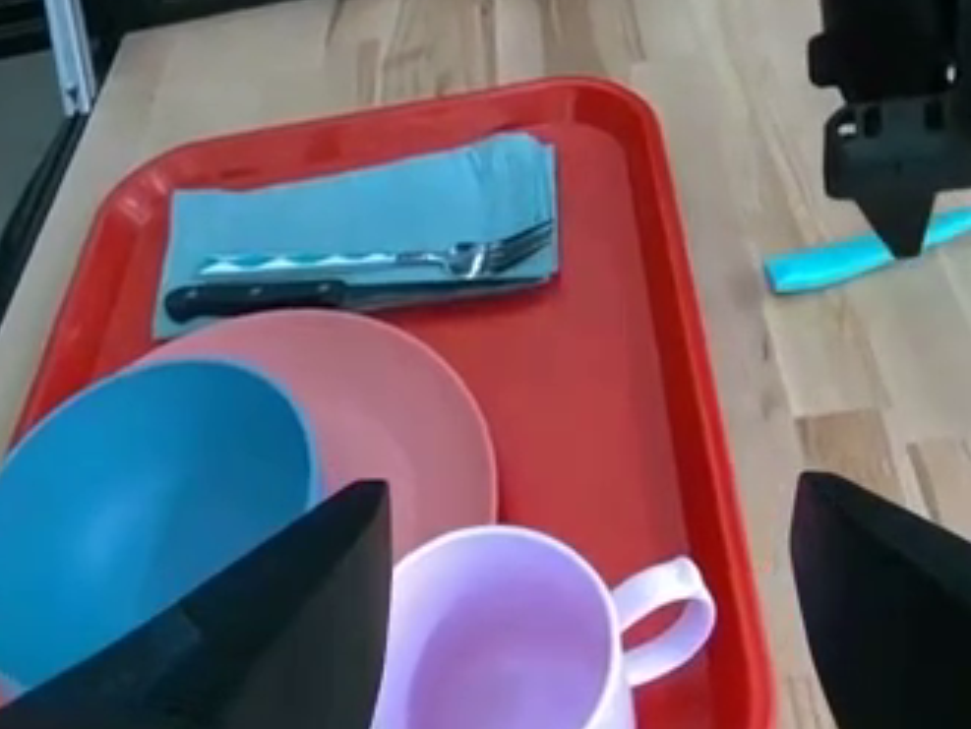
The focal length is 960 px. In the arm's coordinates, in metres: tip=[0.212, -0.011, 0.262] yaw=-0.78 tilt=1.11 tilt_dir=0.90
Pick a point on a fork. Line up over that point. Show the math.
Fork: pixel (470, 258)
Spot straight below the gripper: below the picture
Gap right in the picture ≈ -0.082 m
Gap up in the picture ≈ 0.329 m
Picture right, in the arm's axes = (cos(yaw), sin(yaw)) = (cos(-0.78), sin(-0.78)) = (0.711, -0.703)
Picture up, in the arm's axes = (-sin(yaw), cos(yaw)) = (0.703, 0.711)
Move = gap right · picture right + gap up · picture up = -0.082 · (0.711, -0.703) + 0.329 · (0.703, 0.711) = (0.173, 0.292) m
New position = tip + move = (0.212, -0.011) + (0.173, 0.292) = (0.385, 0.281) m
Length of the move = √(0.173² + 0.292²) = 0.339 m
Lined up before the move (within 0.02 m)? 0.339 ≥ 0.02, so no
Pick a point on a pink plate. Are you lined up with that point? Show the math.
Pink plate: pixel (385, 402)
Spot straight below the gripper: below the picture
Gap right in the picture ≈ -0.123 m
Gap up in the picture ≈ 0.237 m
Picture right, in the arm's axes = (cos(yaw), sin(yaw)) = (cos(-0.78), sin(-0.78)) = (0.711, -0.703)
Picture up, in the arm's axes = (-sin(yaw), cos(yaw)) = (0.703, 0.711)
Move = gap right · picture right + gap up · picture up = -0.123 · (0.711, -0.703) + 0.237 · (0.703, 0.711) = (0.079, 0.255) m
New position = tip + move = (0.212, -0.011) + (0.079, 0.255) = (0.291, 0.244) m
Length of the move = √(0.079² + 0.255²) = 0.267 m
Lined up (within 0.02 m)? 0.267 ≥ 0.02, so no
